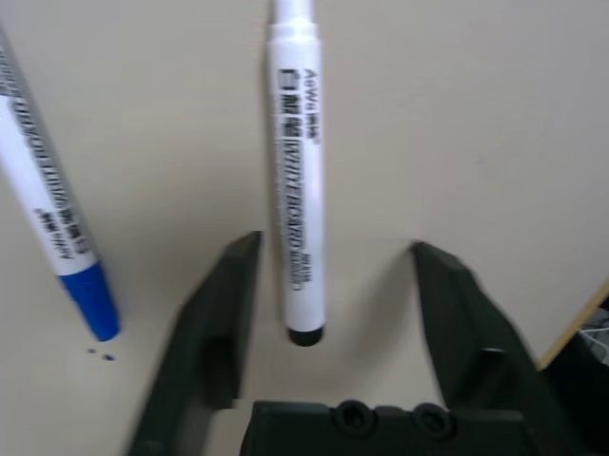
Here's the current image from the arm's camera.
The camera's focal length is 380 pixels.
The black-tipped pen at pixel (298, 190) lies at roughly 0.118 metres from the camera.
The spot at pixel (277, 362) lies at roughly 0.162 metres from the camera.
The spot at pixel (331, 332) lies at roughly 0.153 metres from the camera.
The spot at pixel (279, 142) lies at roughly 0.114 metres from the camera.
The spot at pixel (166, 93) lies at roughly 0.118 metres from the camera.
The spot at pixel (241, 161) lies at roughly 0.125 metres from the camera.
